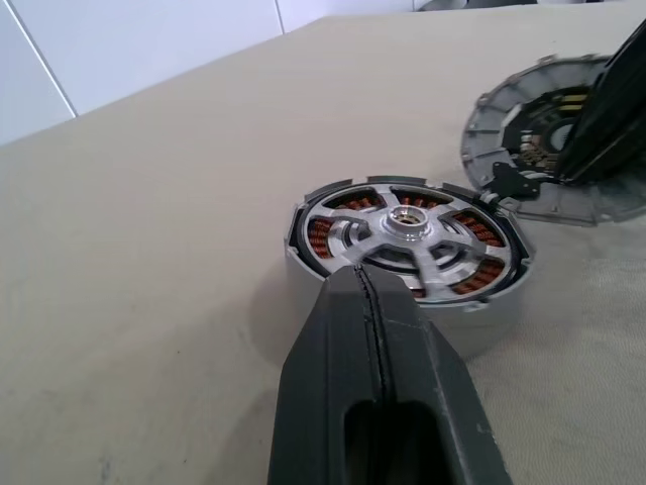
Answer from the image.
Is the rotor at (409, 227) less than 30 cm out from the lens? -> yep
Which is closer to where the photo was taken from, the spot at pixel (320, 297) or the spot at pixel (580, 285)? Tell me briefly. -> The nearer one is the spot at pixel (320, 297).
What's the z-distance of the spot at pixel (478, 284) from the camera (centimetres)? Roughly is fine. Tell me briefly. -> 13 cm, roughly.
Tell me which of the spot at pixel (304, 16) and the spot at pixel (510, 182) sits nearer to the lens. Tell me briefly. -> It's the spot at pixel (510, 182).
